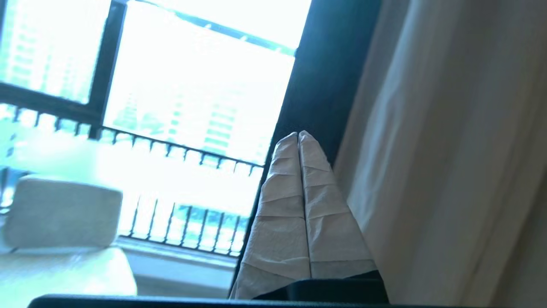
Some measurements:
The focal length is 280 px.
Prompt: Along the viewing direction, how far away is pixel [189, 288]?
[a] 1.67 m [b] 2.74 m
Response: a

Prompt: Along the viewing direction, how far away is pixel [172, 291]?
[a] 1.63 m [b] 11.24 m [c] 3.10 m [d] 5.90 m
Response: a

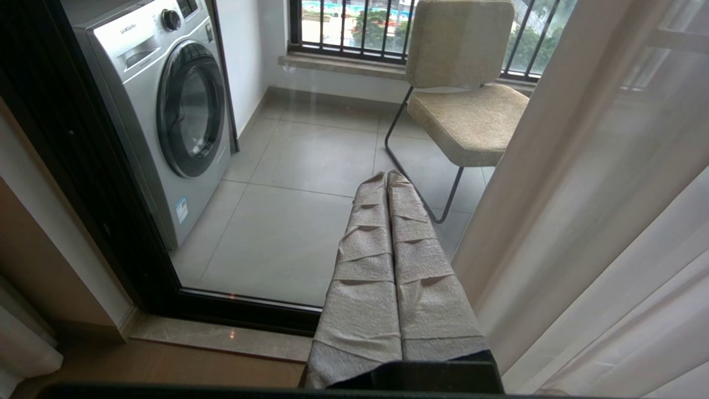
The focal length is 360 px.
Prompt: Along the viewing direction, how far away is pixel [186, 295]?
[a] 4.29 m [b] 2.15 m [c] 1.07 m [d] 0.54 m
Response: c

Prompt: Along the viewing direction, how far away is the washing machine at [166, 105]?
[a] 0.23 m [b] 1.00 m [c] 2.07 m [d] 0.48 m
Response: b

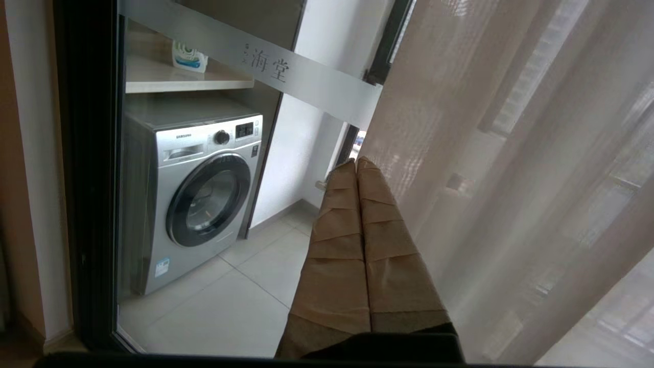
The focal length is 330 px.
Prompt: Along the viewing direction, how far away is pixel [75, 342]?
[a] 2.34 m [b] 4.85 m [c] 1.13 m
Response: c

Prompt: Along the viewing direction, how far away is pixel [213, 325]?
[a] 0.75 m [b] 1.35 m [c] 0.41 m [d] 0.23 m
Response: b

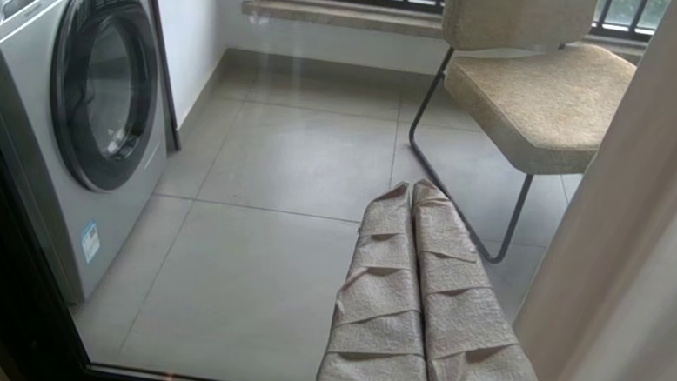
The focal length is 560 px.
Prompt: Along the viewing direction, how far away is pixel [58, 99]?
[a] 1.03 m [b] 1.75 m
Response: a

Prompt: Along the viewing direction, how far away is pixel [264, 194]?
[a] 0.39 m [b] 0.79 m [c] 1.58 m
Response: c

